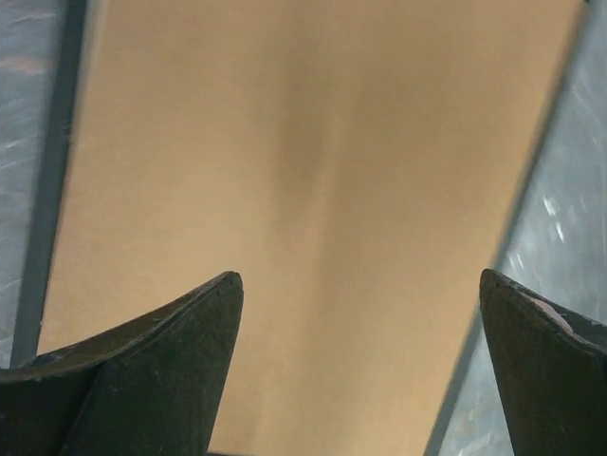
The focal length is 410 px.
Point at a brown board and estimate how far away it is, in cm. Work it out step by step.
Position in the image: (308, 130)
Edge pixels: (69, 171), (497, 242)
Apparent span = √((497 - 69)² + (242 - 171)²) = 434 px
True span ≈ 32.1 cm
Depth = focal length × true span / apparent span = 410 × 32.1 / 434 = 30.3 cm
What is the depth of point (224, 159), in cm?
29.2
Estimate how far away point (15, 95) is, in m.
0.263
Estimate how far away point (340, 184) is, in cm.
31.0
